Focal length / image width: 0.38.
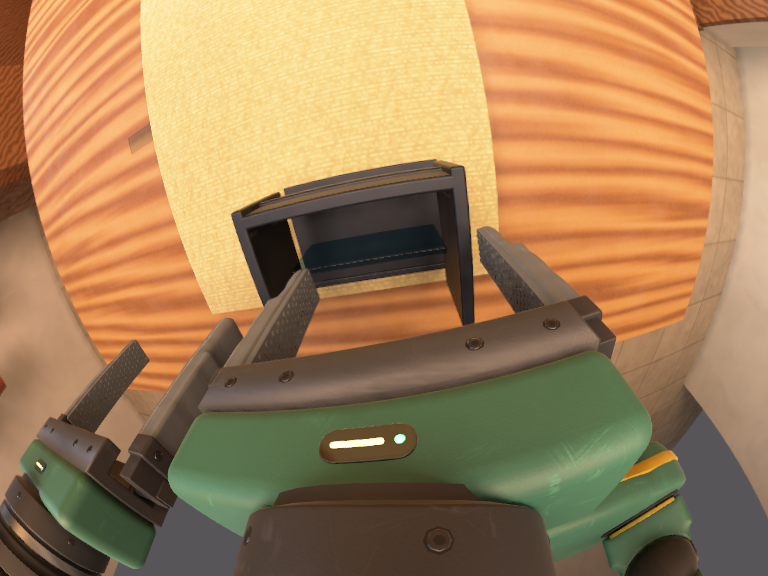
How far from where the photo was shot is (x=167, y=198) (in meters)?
0.289

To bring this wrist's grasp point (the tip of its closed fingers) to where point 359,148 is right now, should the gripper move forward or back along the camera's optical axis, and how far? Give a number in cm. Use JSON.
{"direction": "forward", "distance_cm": 7.5}

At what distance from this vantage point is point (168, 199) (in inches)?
10.98

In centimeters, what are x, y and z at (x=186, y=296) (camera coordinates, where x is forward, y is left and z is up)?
(35.5, 28.8, -1.2)

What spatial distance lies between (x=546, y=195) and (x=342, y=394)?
1.052 feet

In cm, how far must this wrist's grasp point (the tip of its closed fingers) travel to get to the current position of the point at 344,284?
15.3

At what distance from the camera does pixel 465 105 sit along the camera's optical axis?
9.28 inches

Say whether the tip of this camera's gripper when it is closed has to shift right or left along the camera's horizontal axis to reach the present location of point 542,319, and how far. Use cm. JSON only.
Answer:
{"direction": "right", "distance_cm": 3.4}

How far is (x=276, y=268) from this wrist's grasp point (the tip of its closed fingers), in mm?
102

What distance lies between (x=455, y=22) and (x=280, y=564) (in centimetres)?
35.1

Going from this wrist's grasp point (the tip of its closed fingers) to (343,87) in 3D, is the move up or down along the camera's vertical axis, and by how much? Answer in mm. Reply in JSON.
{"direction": "up", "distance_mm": 178}

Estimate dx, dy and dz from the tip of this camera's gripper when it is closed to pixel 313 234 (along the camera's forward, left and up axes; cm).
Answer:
(11.5, 8.2, 4.2)

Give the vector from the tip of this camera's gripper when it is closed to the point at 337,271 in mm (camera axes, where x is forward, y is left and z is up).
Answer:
(135, 58, 4)

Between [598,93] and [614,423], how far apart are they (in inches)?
14.77

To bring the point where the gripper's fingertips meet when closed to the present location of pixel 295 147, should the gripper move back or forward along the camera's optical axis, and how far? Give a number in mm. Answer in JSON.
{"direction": "forward", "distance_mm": 73}

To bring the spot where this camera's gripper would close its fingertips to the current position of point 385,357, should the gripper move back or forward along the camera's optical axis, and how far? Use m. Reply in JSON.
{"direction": "back", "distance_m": 0.113}

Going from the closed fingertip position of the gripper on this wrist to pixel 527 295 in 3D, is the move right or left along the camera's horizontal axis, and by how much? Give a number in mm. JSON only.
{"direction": "right", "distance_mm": 49}

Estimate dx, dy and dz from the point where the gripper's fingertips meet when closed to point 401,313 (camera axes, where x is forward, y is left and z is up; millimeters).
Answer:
(173, -15, -46)

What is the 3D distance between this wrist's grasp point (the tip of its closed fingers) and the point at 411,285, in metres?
0.157

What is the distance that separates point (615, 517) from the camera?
0.169m
